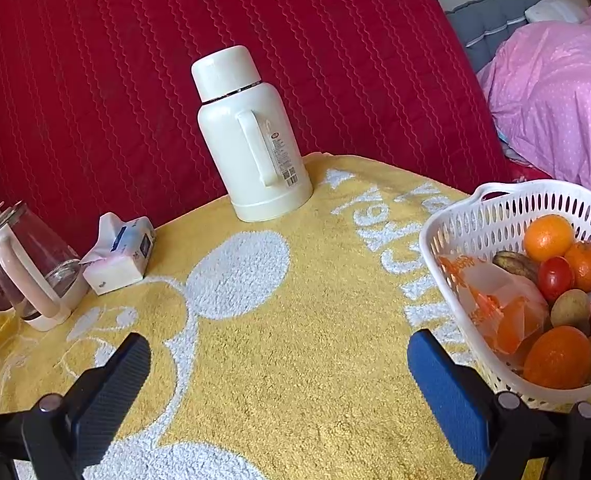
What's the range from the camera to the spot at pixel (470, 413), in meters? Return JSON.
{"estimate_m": 0.068}
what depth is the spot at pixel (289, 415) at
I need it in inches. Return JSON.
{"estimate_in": 7.8}
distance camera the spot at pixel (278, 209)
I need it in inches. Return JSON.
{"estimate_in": 17.8}
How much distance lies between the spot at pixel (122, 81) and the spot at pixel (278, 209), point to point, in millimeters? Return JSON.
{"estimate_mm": 670}
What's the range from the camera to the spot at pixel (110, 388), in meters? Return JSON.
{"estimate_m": 0.076}
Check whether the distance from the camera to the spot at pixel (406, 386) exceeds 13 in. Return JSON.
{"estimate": false}
